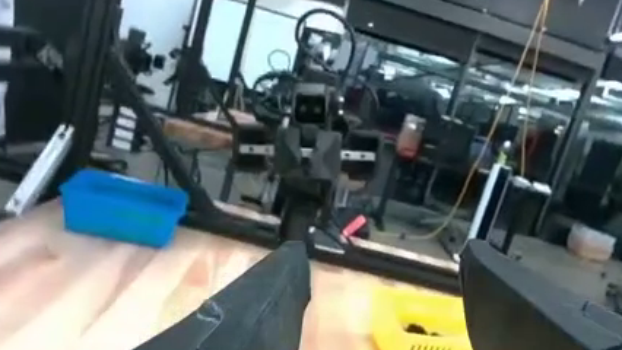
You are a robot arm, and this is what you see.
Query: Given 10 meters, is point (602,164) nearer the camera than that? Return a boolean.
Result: true
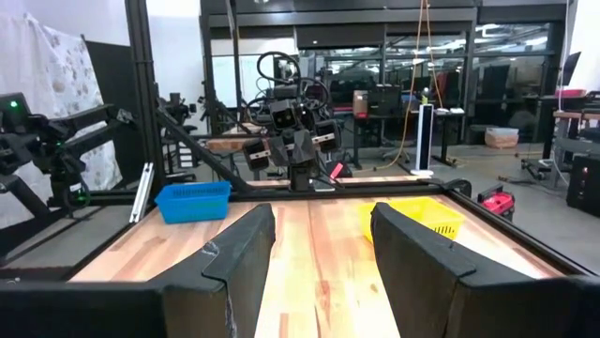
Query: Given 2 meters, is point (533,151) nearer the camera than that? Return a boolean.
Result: false
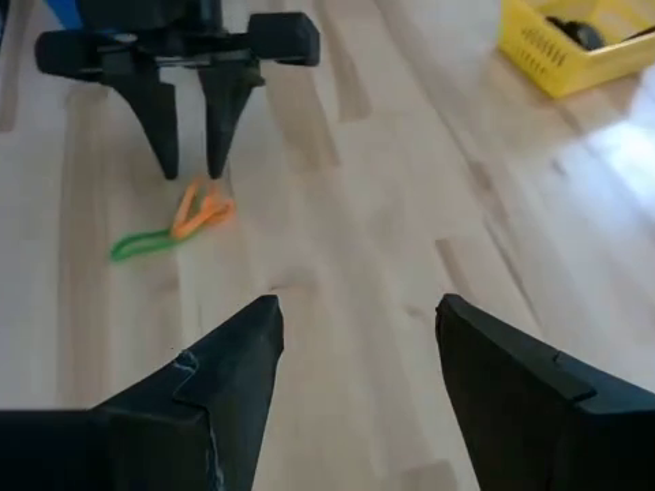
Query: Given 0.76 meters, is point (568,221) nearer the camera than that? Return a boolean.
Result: true
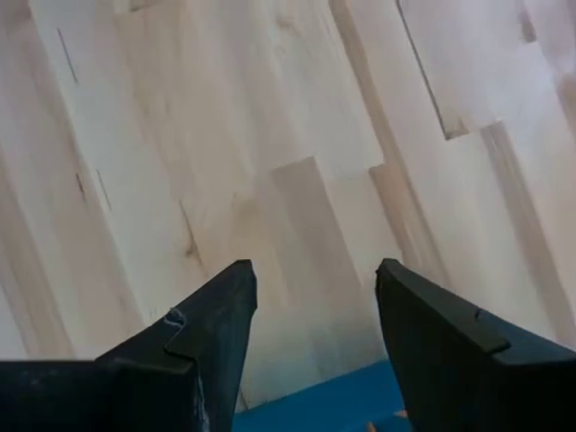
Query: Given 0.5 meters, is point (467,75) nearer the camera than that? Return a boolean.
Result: true
